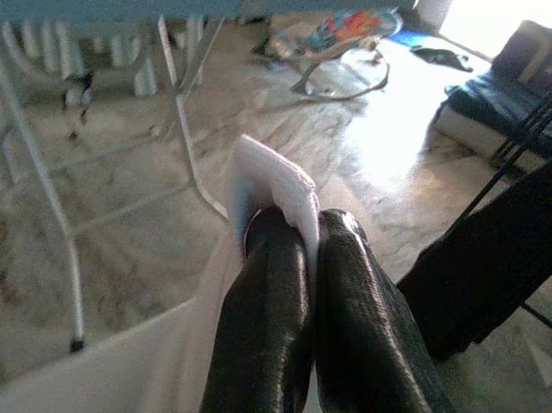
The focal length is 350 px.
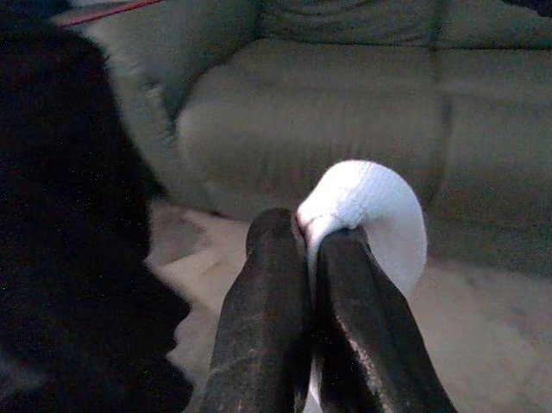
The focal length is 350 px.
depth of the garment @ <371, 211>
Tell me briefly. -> The depth is 8.8 cm.
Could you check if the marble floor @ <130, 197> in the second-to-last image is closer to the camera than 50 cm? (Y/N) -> N
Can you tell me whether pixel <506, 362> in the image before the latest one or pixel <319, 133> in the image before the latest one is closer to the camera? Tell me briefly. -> Pixel <506, 362> in the image before the latest one is closest.
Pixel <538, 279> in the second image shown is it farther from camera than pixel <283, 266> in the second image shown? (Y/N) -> Y
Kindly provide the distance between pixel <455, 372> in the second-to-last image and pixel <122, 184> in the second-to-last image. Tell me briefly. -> I get 101.4 cm.
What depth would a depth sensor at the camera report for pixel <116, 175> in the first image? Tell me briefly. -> About 102.8 cm from the camera.
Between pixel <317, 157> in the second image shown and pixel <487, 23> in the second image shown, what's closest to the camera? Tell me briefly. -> Pixel <317, 157> in the second image shown is closest.
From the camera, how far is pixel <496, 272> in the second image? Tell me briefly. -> About 86.2 cm.
